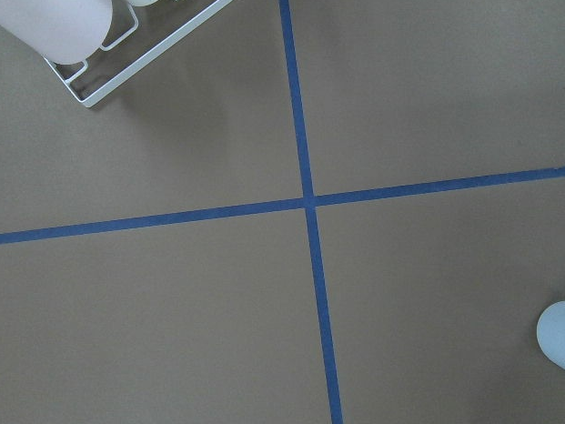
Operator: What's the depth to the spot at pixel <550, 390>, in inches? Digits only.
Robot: 14.7
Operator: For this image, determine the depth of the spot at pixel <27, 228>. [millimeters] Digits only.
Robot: 407
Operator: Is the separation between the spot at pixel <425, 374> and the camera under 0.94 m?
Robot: Yes.
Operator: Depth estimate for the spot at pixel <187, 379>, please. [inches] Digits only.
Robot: 15.1
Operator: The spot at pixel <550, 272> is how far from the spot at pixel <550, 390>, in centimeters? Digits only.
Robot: 10.5
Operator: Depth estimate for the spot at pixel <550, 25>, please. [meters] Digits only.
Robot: 0.416
